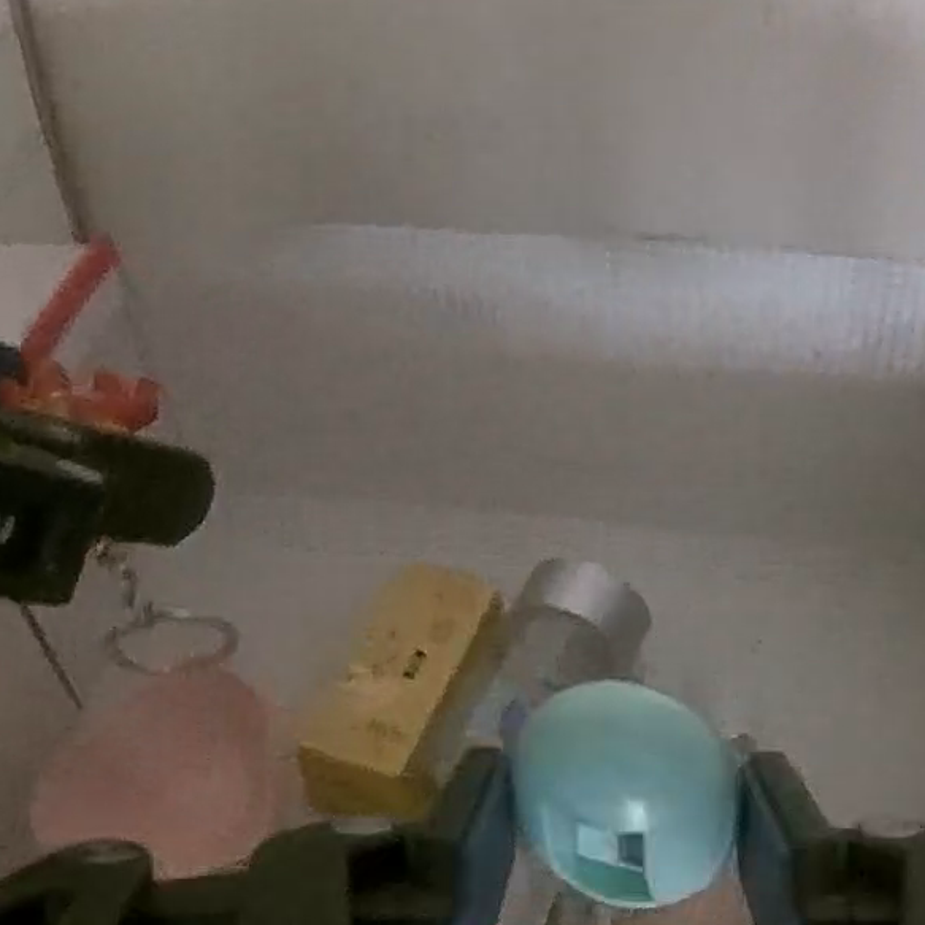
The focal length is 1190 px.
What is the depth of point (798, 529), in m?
0.386
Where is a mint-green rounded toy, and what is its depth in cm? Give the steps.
Location: (624, 782)
Edges: (624, 681), (624, 908)
Size in pixels = 908 - 681 = 227 px
Real size ≈ 2.7 cm
Depth = focal length * real size / size in pixels = 1190 * 2.7 / 227 = 14.2 cm
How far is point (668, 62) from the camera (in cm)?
109.8
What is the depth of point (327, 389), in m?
0.369
